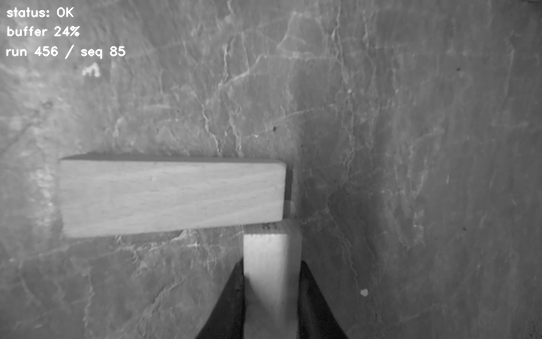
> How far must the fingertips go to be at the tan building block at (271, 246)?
Approximately 2 cm
